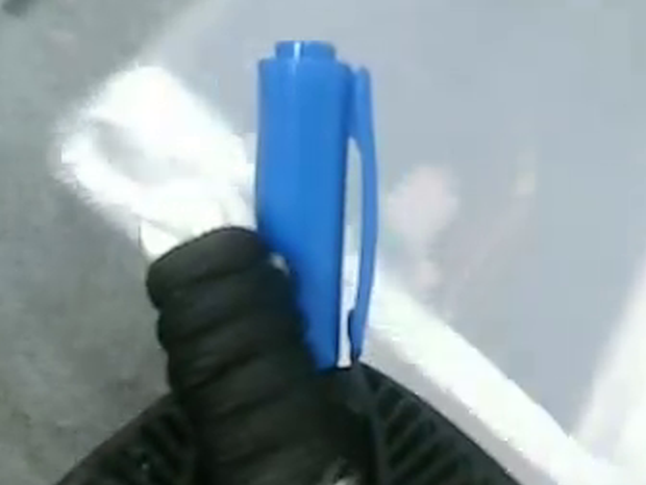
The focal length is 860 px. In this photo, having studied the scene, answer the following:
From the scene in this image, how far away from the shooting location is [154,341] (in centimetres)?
26.1

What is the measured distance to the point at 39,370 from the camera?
0.260 m

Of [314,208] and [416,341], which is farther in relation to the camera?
[416,341]

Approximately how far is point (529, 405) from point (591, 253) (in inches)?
2.04

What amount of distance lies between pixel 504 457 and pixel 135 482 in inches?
7.50

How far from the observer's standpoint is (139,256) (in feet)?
0.851

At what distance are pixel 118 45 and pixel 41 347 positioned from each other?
0.298ft

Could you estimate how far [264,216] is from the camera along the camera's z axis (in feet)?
0.405

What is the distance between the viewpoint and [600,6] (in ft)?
0.871

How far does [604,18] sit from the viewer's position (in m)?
0.266

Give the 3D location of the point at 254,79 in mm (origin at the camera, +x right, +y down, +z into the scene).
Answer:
(-20, -48, 259)

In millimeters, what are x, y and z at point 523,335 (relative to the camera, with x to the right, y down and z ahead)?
(63, 29, 268)

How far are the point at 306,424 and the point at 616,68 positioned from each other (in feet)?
0.645

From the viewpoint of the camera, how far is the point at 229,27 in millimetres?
258

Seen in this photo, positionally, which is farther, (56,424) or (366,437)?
(56,424)

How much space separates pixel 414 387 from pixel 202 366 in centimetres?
16.4

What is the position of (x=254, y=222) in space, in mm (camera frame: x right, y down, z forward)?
(-10, -3, 127)

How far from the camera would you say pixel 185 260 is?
0.113m

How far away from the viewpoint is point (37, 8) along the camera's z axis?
0.834 feet

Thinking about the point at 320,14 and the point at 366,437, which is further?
the point at 320,14
